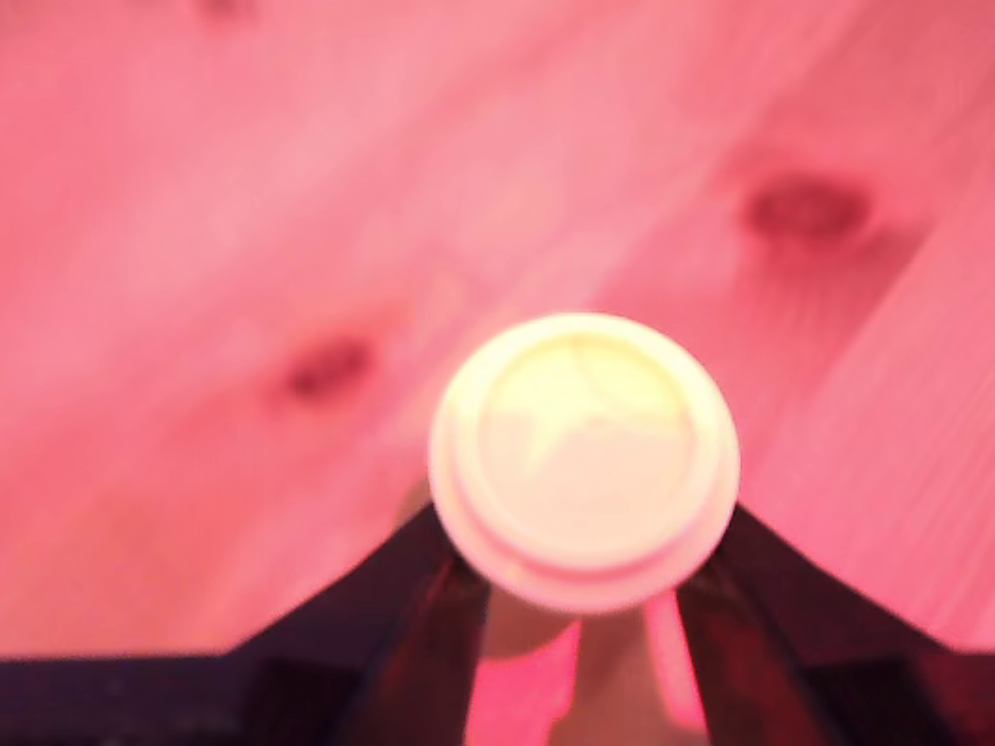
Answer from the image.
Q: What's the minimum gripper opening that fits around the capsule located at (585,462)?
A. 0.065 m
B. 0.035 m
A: B
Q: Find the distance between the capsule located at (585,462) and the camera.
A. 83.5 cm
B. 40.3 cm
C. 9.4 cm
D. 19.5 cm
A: C
